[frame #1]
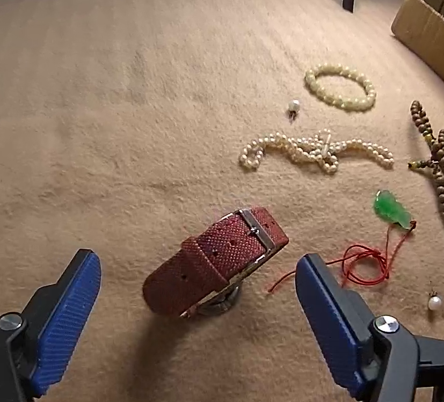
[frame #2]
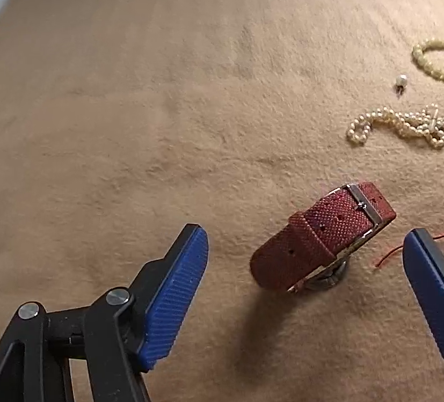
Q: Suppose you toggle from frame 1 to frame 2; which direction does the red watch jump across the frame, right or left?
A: right
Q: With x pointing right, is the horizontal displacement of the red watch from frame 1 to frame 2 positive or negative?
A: positive
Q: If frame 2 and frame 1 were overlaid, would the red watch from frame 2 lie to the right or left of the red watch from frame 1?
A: right
